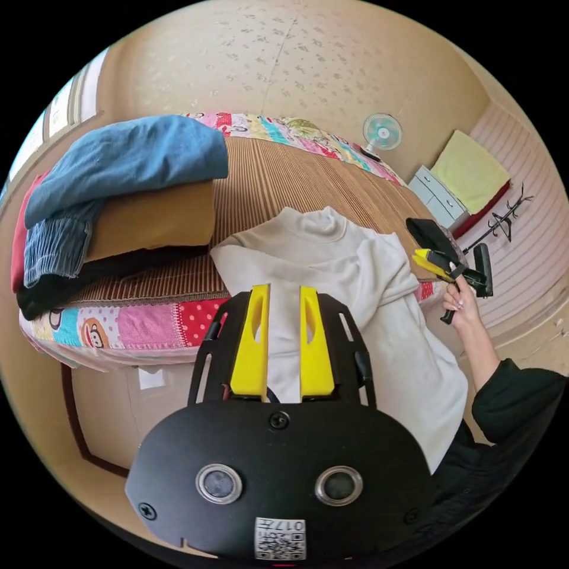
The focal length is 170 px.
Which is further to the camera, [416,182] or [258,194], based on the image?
[416,182]

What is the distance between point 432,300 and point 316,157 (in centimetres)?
103.9

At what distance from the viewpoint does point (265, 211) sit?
0.457 metres

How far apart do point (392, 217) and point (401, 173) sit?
221.2cm

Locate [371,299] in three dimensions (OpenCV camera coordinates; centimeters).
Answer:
(18.1, 2.0, 33.2)

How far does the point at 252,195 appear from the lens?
0.479m

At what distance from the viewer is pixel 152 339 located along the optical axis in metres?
0.258

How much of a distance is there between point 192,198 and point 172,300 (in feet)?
0.636

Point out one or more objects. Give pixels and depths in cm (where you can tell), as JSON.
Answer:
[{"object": "bed", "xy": [284, 178], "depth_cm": 58.5}, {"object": "striped mat", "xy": [267, 172], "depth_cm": 57.4}, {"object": "patchwork quilt", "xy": [148, 323], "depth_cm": 25.6}, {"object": "white long sleeve", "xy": [355, 296]}]

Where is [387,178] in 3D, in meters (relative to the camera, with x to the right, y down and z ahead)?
(0.882, -0.977, 1.115)

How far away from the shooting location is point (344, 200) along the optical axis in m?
0.647

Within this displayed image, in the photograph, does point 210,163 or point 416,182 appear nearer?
point 210,163

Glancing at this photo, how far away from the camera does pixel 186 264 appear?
327 mm

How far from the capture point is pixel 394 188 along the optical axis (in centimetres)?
103.9

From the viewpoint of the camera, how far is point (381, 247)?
0.469 metres

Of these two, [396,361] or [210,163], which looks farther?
[396,361]

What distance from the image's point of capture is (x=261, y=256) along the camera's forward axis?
295mm

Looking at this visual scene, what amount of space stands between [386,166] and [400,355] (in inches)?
83.60
